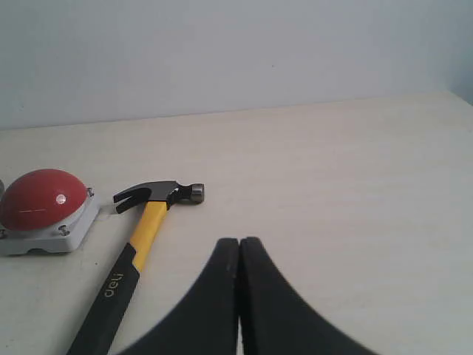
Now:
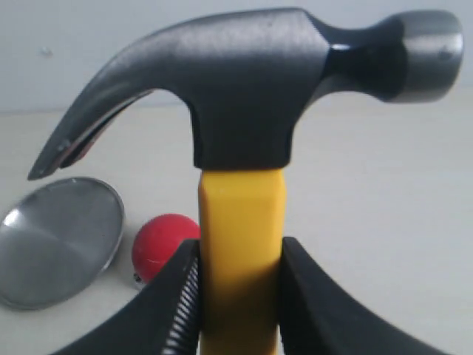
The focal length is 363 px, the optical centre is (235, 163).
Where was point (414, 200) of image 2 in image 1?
[298, 165]
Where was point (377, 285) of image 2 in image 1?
[265, 224]
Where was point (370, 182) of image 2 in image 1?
[261, 157]
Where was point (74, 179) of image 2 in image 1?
out of view
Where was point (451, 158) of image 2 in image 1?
[329, 138]
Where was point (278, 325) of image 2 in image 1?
on the gripper
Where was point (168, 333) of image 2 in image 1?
on the gripper
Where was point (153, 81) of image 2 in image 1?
moved
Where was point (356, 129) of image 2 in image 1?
[250, 126]
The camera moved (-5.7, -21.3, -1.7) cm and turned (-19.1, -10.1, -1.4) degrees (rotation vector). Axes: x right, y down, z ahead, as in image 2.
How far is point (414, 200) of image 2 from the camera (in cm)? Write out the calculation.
Same point in image 1: (298, 165)
Lens distortion: small
Corrected for the turn = (298, 165) rotated by (19.1, 10.1, 1.4) degrees = (375, 39)
Shift in y = 39 - 200 = -161 px
Pixels from centre = 39 - 163 = -124 px
Depth = (focal length * move down - pixels from centre * move ahead) / shift = (363 * (-21.3) - (-124) * (-1.7)) / (-161) = (-7731.9 - 210.8) / (-161) = -7942.7 / (-161) = 49.3 cm
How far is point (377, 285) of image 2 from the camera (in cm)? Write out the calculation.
Same point in image 1: (265, 224)
Lens distortion: small
Corrected for the turn = (265, 224) rotated by (19.1, 10.1, 1.4) degrees = (332, 103)
Shift in y = 103 - 285 = -182 px
Pixels from centre = 103 - 163 = -60 px
Depth = (focal length * move down - pixels from centre * move ahead) / shift = (363 * (-21.3) - (-60) * (-1.7)) / (-182) = (-7731.9 - 102) / (-182) = -7833.9 / (-182) = 43.0 cm
